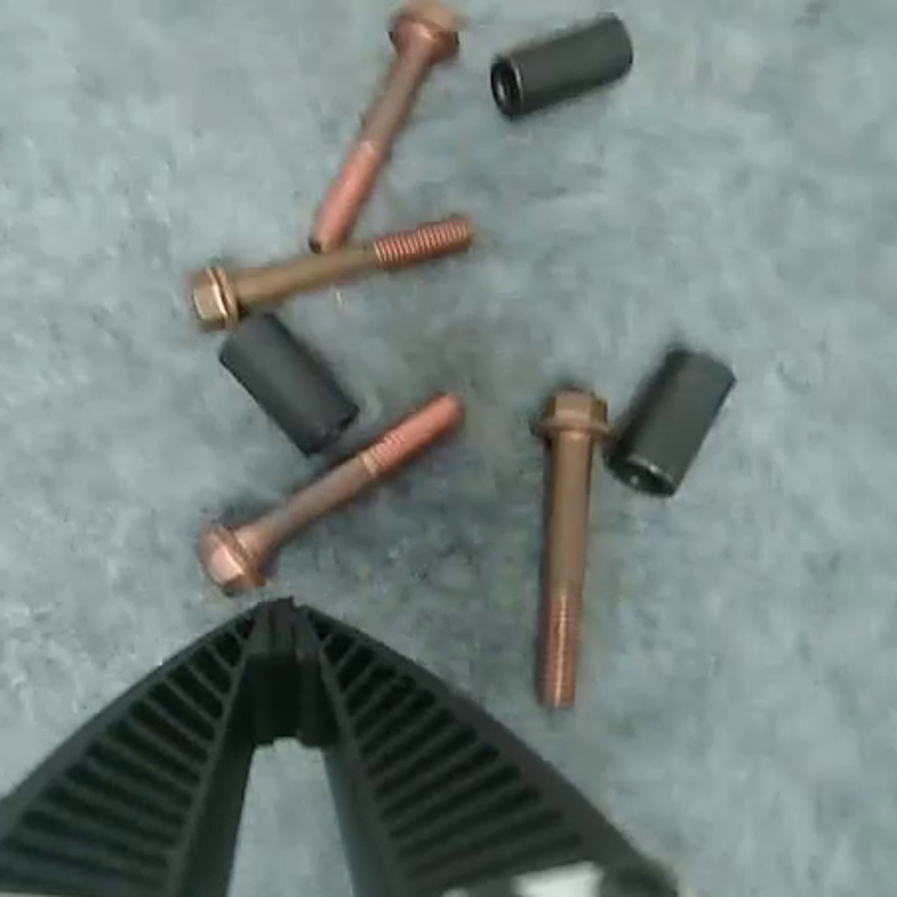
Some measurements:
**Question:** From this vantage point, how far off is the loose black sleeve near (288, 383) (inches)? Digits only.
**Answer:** 8.4

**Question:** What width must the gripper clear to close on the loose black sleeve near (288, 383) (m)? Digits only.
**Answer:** 0.018

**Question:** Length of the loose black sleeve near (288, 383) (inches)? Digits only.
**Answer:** 1.4

